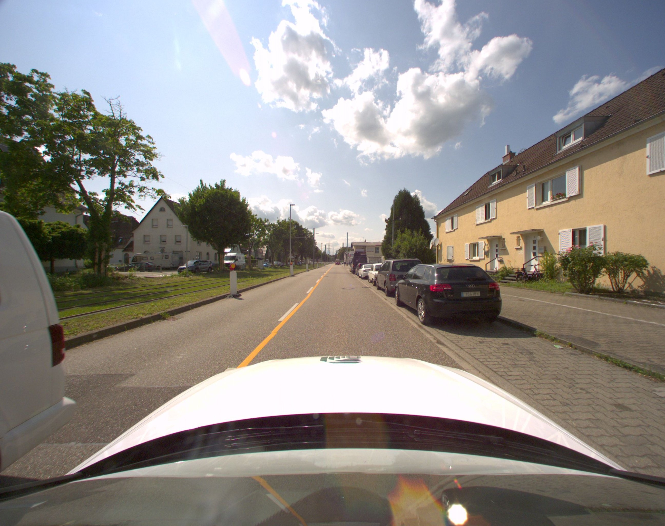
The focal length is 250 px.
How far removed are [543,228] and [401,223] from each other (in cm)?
2633

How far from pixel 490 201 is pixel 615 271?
9.70 metres

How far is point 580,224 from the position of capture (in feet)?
37.9

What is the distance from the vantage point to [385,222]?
42.9 metres

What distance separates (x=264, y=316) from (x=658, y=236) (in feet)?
45.0

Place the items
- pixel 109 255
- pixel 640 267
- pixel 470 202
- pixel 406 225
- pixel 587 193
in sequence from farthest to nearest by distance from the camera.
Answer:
pixel 406 225 → pixel 470 202 → pixel 587 193 → pixel 640 267 → pixel 109 255

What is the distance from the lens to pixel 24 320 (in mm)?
1591

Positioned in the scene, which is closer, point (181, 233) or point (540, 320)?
point (540, 320)

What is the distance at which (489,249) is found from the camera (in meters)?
18.4

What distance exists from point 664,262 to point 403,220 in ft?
103

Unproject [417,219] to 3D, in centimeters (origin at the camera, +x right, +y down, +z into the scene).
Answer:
(1304, -677, 4059)

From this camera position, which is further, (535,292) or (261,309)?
(535,292)

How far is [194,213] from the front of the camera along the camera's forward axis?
29.3m

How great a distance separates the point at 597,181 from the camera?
35.4ft

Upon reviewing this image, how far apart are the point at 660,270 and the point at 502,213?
29.4ft

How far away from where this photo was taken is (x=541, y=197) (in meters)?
13.9

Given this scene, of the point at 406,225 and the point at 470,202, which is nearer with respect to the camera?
the point at 470,202

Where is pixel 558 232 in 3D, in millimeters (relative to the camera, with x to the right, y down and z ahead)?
(11281, -1435, 12663)

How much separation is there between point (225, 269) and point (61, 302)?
113ft

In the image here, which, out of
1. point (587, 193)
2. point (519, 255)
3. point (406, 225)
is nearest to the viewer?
point (587, 193)

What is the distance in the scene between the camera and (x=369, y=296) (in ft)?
36.1

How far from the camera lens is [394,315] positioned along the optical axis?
23.6 feet

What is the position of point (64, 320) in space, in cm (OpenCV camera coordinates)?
(-199, 43, 182)
